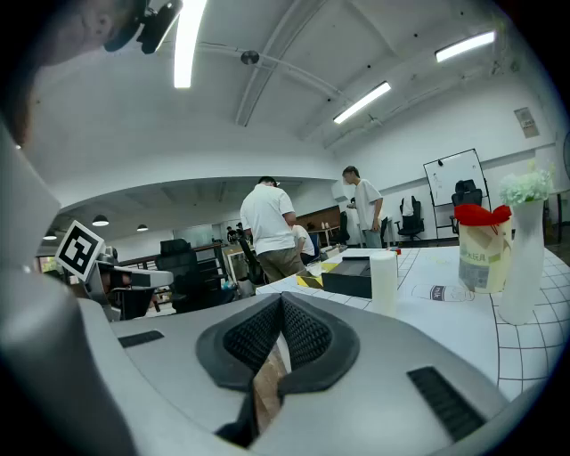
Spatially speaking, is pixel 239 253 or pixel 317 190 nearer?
pixel 239 253

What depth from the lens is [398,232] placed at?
2.527m

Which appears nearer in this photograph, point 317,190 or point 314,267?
point 314,267

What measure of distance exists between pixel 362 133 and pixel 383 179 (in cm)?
143.1

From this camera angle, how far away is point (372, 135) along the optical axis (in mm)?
2756

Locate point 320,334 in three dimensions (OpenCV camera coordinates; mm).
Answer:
(20, 62, 63)

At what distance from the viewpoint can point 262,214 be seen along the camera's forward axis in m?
1.097

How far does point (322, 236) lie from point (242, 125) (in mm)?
3775

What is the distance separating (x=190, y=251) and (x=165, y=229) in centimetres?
369.6

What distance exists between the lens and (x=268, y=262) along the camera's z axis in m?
1.182

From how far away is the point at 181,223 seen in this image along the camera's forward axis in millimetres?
4000

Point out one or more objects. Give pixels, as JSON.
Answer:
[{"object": "red lid", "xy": [476, 215]}]

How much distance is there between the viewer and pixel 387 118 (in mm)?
2249

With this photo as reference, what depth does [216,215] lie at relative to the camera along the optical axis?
4.635m

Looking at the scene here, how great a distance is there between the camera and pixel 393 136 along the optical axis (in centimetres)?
234.1

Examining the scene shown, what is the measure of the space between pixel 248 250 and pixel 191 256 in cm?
76.0

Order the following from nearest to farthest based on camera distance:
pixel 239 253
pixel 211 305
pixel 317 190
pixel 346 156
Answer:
1. pixel 211 305
2. pixel 239 253
3. pixel 346 156
4. pixel 317 190

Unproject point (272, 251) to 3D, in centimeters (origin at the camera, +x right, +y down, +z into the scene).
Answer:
(-9.3, 22.1, 110.5)
